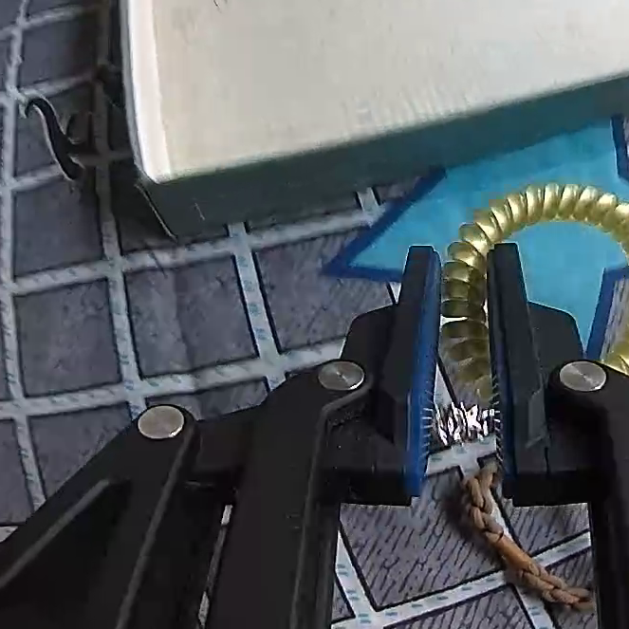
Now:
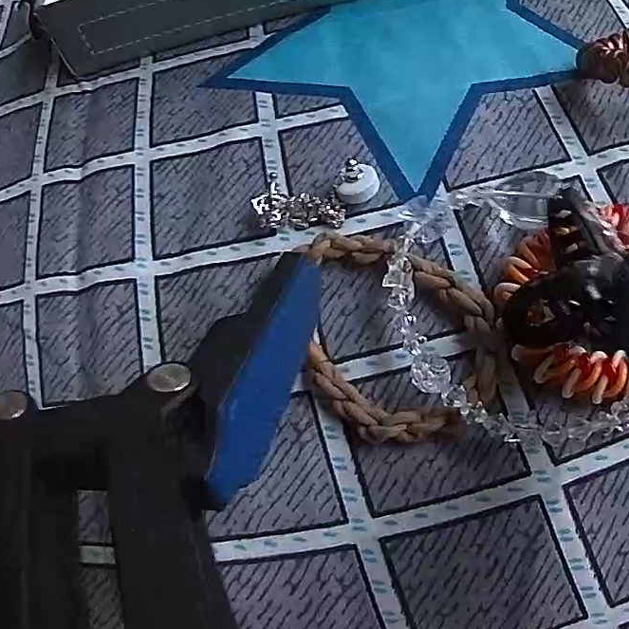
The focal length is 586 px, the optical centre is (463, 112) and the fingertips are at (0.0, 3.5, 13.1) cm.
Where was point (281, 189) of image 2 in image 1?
[443, 397]
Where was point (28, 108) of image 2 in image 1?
[88, 283]
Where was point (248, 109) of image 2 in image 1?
[384, 304]
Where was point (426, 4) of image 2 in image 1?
[544, 172]
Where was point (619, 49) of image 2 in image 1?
out of view
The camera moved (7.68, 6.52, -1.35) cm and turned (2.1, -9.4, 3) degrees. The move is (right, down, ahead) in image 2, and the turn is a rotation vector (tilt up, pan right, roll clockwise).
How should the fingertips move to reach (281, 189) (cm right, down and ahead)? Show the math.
In image 1: (443, 397)
Lens distortion: large, but it mostly cancels out here
With the camera's turn undone = (443, 397) rotated by (-2.1, 9.4, -3) degrees = (556, 425)
Shift in x = 556 - 281 = 275 px
Pixels from centre = 556 - 463 = 93 px
Depth = (focal length * move right - pixels from centre * move ahead) / shift = (586 * 7.68 - 93 * (-1.35)) / 275 = (4500.48 - (-125.55)) / 275 = 4626.03 / 275 = 16.8 cm
Right of the camera: about -5.4 cm
Down from the camera: about 2.3 cm
Offset = (right, down, depth) - fingertips = (-5.4, 2.3, 16.8) - (0.0, 3.5, 13.1) = (-5.4, -1.2, 3.7) cm
Between the fingers? no
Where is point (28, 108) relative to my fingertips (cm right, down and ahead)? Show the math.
In image 1: (88, 283)
Lens distortion: too large to triangulate
Estimated depth: about 17.7 cm
Right of the camera: about -16.5 cm
Down from the camera: about -0.1 cm
Offset = (right, down, depth) - fingertips = (-16.5, -0.1, 17.7) - (0.0, 3.5, 13.1) = (-16.5, -3.6, 4.6) cm
Between the fingers? no
